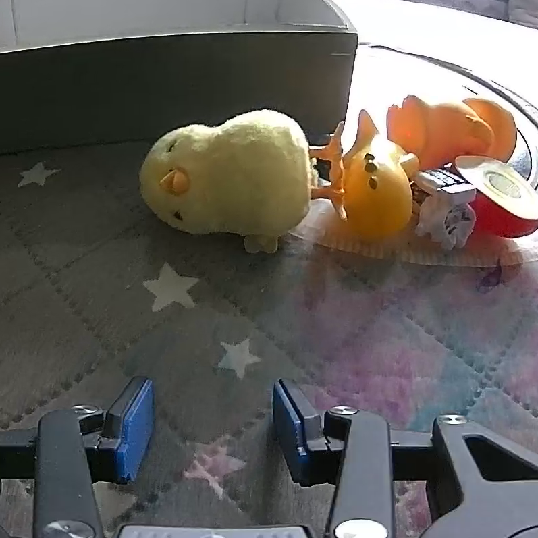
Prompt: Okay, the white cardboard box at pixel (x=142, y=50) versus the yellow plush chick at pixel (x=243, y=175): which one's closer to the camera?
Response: yellow plush chick

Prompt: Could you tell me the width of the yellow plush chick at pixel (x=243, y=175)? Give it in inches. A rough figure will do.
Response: 3

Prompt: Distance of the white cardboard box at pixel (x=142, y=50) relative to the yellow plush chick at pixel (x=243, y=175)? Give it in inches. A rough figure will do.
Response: 4

